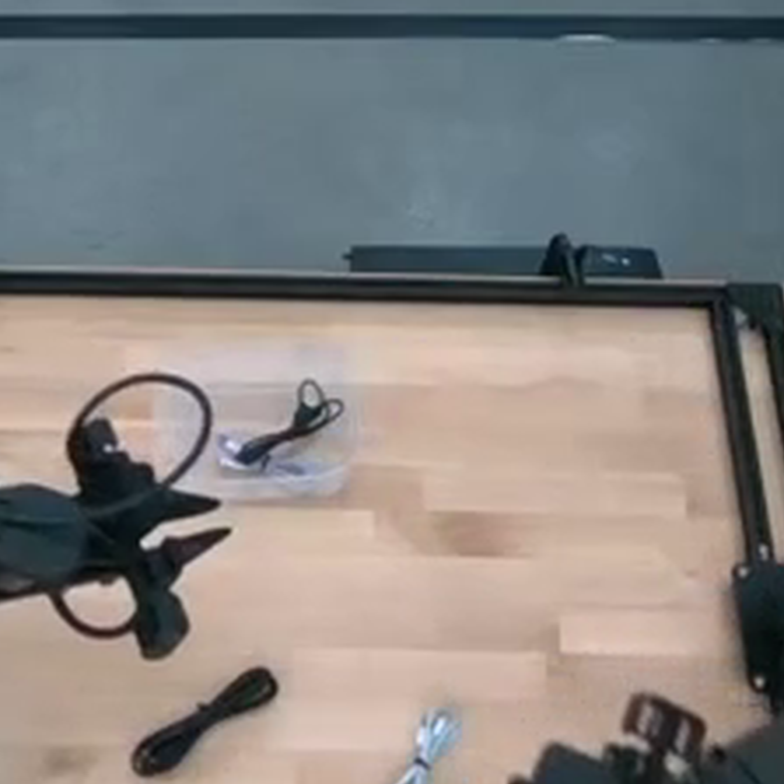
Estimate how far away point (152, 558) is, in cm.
80.7
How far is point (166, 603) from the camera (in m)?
0.782
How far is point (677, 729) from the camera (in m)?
0.770
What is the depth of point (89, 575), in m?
0.795
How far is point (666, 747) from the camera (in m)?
0.765
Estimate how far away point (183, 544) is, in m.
0.831
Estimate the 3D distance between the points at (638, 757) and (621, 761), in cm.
1.3
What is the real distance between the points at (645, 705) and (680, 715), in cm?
2.5
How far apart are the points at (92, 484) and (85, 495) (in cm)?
1.0
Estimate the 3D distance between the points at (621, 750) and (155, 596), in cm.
34.6
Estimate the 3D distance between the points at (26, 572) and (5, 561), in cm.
1.4
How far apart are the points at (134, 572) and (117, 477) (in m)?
0.088
